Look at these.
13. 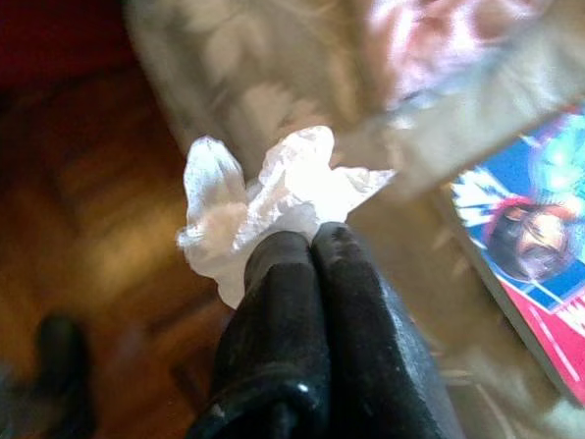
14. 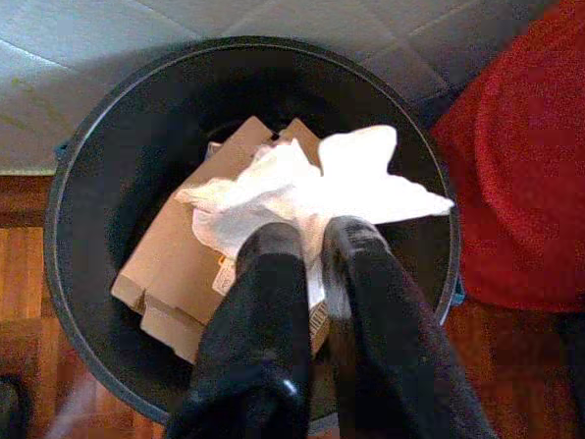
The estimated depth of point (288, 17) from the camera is 27.5cm.
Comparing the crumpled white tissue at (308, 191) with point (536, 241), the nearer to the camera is the crumpled white tissue at (308, 191).
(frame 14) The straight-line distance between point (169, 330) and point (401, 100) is 26.9cm.
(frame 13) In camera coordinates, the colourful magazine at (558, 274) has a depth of 22.3cm.
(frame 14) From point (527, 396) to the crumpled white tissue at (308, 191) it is 61.5cm.
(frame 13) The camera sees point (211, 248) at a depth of 11.0cm.
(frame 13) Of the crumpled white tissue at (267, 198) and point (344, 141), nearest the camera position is the crumpled white tissue at (267, 198).
